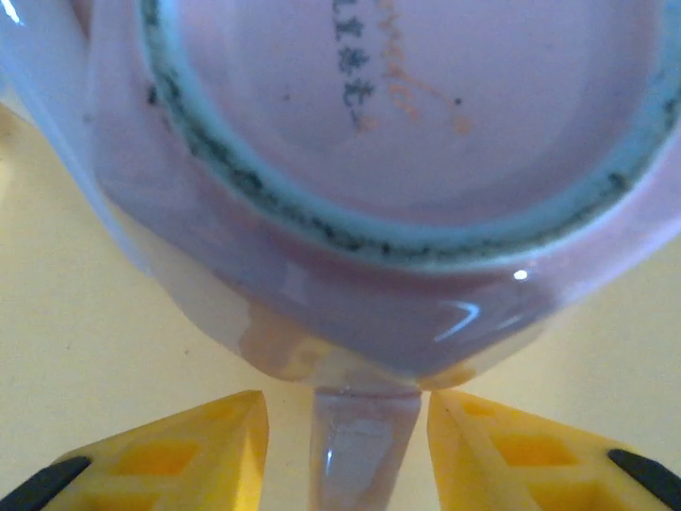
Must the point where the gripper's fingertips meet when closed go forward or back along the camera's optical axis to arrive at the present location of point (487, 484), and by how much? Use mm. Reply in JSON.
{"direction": "back", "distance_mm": 35}

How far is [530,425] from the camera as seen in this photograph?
0.236 feet

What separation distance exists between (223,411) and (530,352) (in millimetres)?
109

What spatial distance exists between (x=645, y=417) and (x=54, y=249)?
20.9 centimetres

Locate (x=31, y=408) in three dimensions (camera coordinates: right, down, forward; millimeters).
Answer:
(-99, 49, 132)

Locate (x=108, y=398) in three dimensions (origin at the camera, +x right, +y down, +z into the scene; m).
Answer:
(-0.076, 0.047, 0.134)

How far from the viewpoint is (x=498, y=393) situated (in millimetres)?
142

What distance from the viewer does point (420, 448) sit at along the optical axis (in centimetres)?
13.8

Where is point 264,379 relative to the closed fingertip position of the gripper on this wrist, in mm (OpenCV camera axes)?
(-27, 6, 45)

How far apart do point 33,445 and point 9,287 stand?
0.168ft

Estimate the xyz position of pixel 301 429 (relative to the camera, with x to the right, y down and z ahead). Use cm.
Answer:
(-1.3, 5.7, 13.7)

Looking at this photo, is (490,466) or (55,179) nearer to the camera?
(490,466)

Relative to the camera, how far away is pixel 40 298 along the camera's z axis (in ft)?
0.448

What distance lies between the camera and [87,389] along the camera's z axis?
13.4 cm

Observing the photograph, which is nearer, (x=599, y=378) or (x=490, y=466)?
(x=490, y=466)

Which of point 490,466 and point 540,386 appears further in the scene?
point 540,386

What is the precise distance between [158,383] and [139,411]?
0.010 meters

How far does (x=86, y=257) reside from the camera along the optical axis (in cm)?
13.9

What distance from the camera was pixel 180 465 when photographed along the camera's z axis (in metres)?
0.072

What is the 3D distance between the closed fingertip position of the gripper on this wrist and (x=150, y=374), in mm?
77

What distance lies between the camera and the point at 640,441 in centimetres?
14.1

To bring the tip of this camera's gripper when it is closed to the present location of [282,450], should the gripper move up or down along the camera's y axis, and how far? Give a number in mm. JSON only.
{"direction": "down", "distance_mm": 29}

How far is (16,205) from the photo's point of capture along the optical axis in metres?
0.139

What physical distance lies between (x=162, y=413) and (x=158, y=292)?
0.129ft
